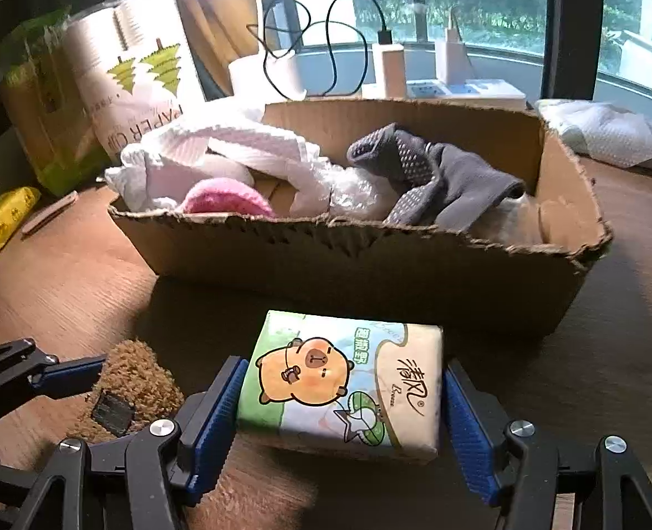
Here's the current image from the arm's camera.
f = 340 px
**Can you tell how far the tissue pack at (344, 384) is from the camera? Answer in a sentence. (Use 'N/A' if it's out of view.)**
Its depth is about 0.100 metres.

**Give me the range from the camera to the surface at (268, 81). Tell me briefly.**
Looks like 0.382 metres.

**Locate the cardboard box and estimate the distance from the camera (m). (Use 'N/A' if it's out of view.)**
(346, 257), 0.135 metres

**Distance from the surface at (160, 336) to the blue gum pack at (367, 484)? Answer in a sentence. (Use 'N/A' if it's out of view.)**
N/A

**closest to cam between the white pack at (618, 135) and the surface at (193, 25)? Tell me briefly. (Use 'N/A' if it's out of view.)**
The white pack at (618, 135), it seems.

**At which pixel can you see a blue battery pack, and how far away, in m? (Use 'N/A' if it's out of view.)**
N/A

